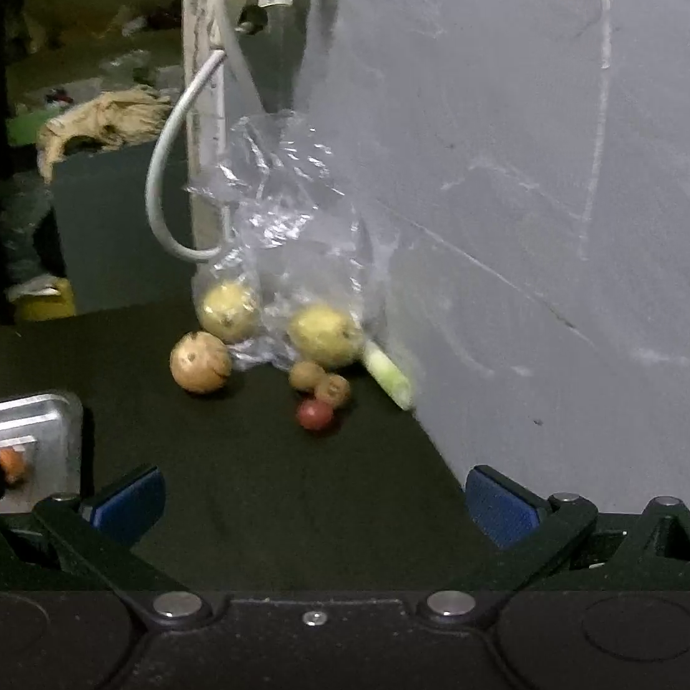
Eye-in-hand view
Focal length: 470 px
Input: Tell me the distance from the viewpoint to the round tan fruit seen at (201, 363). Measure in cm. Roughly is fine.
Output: 36 centimetres
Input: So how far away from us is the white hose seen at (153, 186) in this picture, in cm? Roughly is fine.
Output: 56 centimetres
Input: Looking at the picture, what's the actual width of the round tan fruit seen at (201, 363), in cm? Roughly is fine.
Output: 5 centimetres
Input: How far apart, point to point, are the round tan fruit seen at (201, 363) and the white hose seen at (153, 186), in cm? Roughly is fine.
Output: 33 centimetres
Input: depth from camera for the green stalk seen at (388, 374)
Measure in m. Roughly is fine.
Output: 0.37 metres
